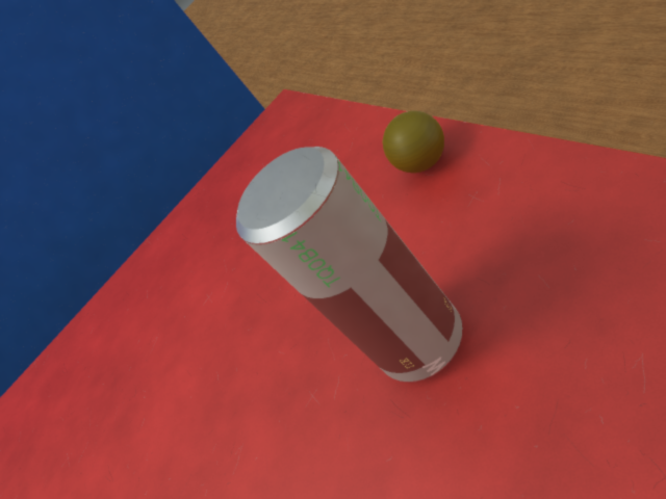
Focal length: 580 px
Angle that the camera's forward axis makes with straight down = 53 deg
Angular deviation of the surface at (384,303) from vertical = 0 deg
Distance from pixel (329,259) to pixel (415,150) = 17.3 cm
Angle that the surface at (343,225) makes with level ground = 90 deg
